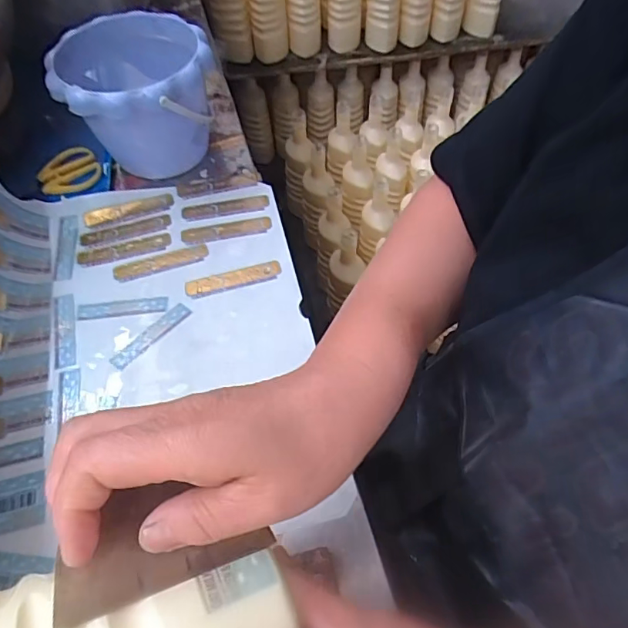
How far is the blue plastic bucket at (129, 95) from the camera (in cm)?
51.3
